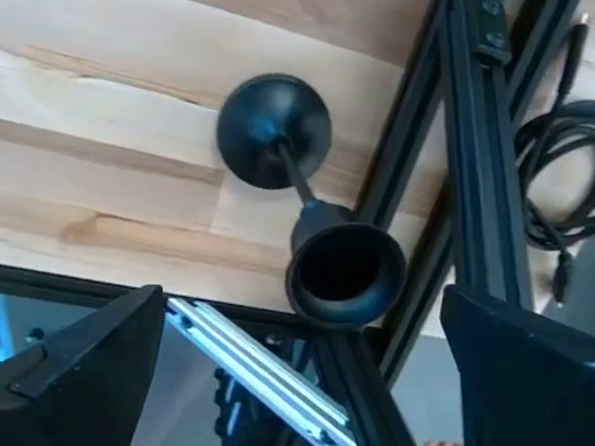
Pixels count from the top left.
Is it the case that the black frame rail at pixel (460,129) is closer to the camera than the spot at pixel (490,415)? nope
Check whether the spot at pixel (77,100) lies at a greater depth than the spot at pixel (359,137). nope
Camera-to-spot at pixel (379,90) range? 0.291 metres
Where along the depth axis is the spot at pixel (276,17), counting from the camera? 0.259 metres
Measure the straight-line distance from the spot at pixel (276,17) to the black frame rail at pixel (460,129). 0.125 metres
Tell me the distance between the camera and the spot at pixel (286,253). 0.329 metres
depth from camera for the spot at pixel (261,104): 0.263 metres
